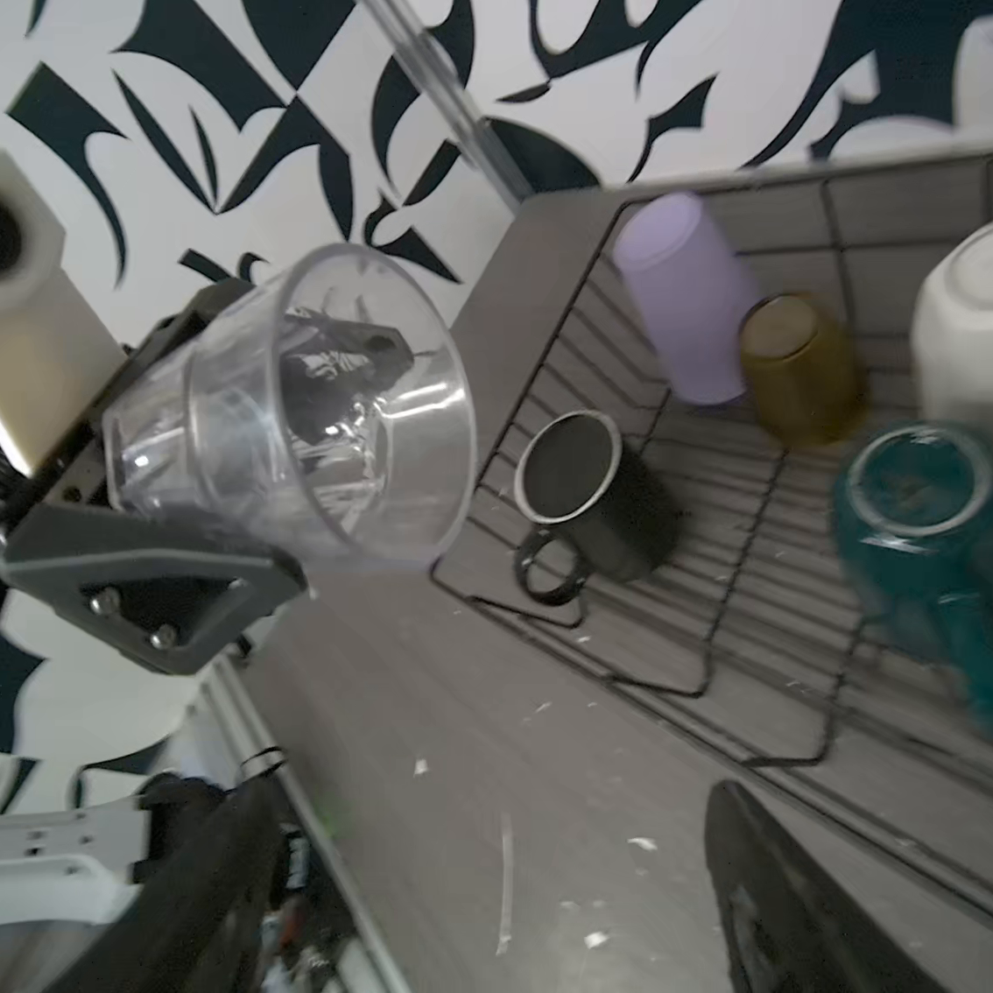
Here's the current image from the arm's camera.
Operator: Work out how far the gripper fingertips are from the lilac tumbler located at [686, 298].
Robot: 36.3 centimeters.
